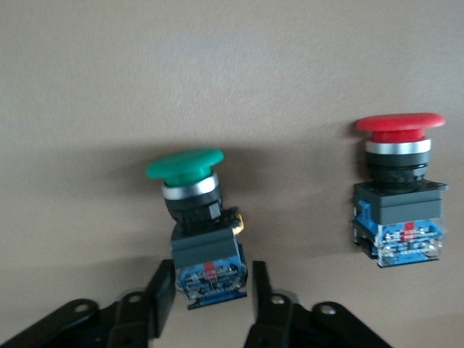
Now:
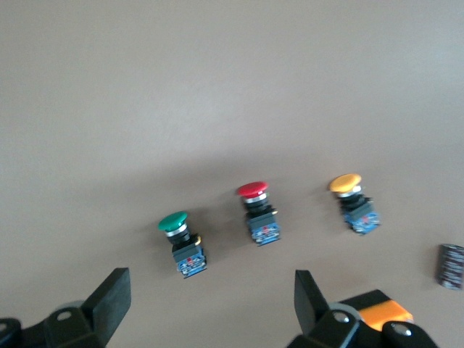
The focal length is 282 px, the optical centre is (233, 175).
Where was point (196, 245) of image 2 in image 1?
[233, 235]
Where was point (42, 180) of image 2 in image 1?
out of view
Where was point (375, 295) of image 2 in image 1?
out of view
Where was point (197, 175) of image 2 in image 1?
[265, 69]
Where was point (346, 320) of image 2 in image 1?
on the gripper
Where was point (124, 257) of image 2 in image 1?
[62, 227]
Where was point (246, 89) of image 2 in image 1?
out of view
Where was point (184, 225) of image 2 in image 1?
[212, 178]
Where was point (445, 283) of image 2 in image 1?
out of view
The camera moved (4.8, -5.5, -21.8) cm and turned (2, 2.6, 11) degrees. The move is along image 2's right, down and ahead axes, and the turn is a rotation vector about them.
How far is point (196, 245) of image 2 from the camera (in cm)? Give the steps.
In image 1: (233, 235)
Lens distortion: small
Without the rotation = (233, 235) rotated by (-2, -2.6, -11) degrees = (233, 245)
Shift in x = 233 - 196 = 37 px
Pixels from centre = 233 - 233 = 0 px
Depth = (focal length * move right - pixels from centre * move ahead) / shift = (282 * 4.8 - 0 * (-21.8)) / 37 = (1353.6 - 0) / 37 = 1353.6 / 37 = 36.6 cm
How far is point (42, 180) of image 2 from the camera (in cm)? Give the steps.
In image 1: out of view, so can't triangulate
Depth by eye ≈ 34.8 cm
